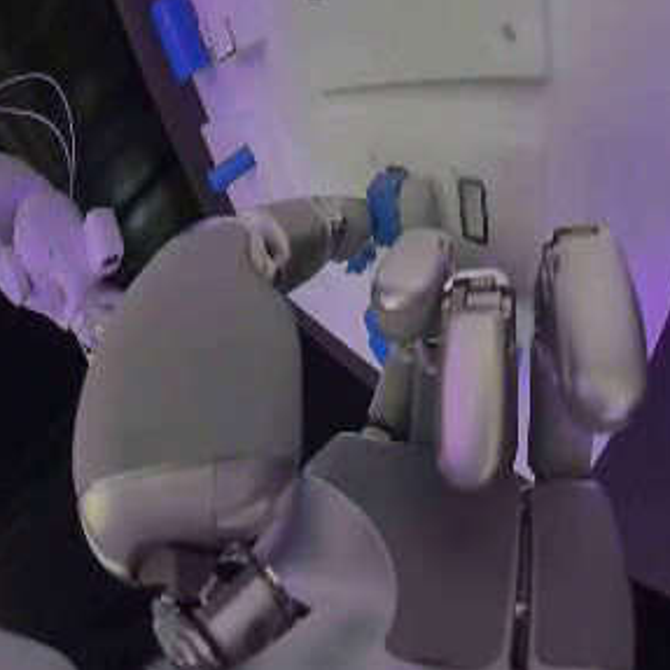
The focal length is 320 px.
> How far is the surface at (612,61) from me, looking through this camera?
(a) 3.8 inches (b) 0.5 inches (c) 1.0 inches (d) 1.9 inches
d
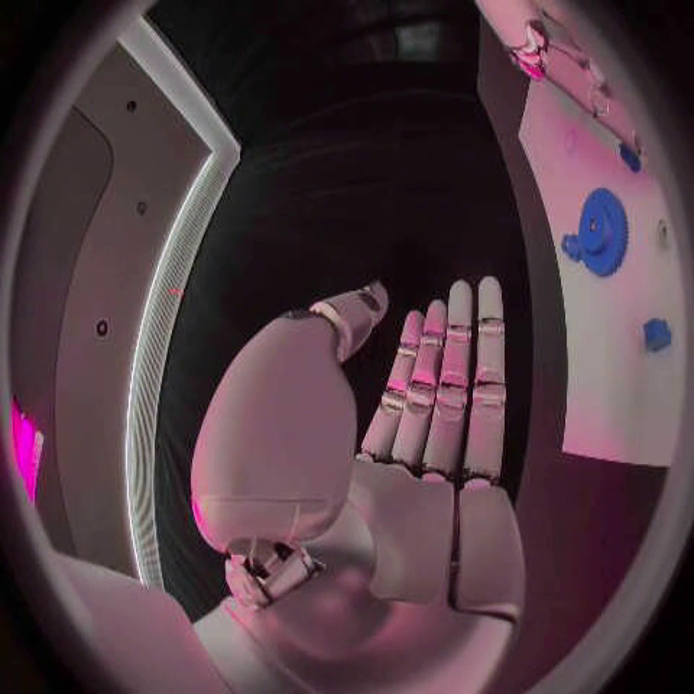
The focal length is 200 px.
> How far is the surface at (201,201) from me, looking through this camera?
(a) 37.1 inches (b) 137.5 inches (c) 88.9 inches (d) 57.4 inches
a
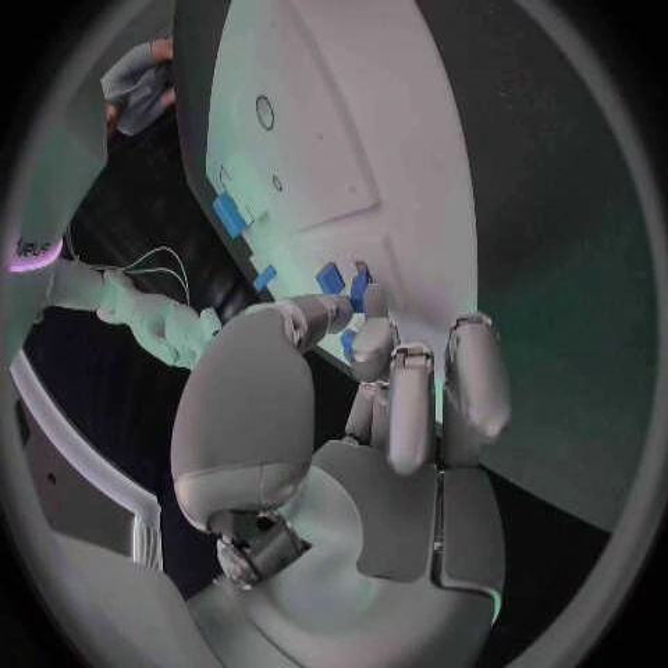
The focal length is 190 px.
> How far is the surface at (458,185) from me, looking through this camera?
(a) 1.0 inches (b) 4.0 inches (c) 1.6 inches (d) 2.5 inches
d
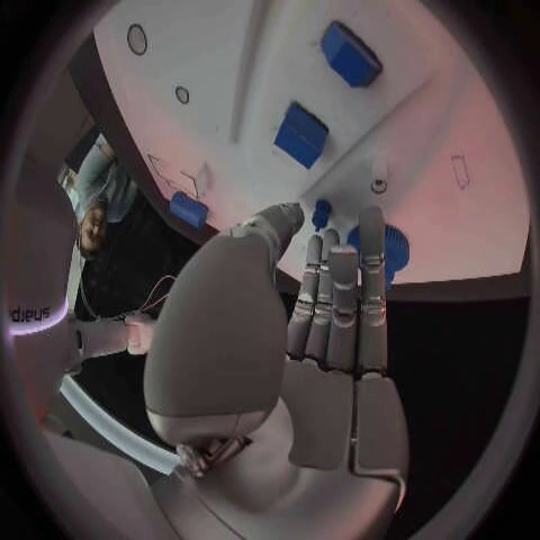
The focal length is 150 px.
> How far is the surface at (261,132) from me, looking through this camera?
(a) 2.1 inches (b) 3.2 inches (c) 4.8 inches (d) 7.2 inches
b
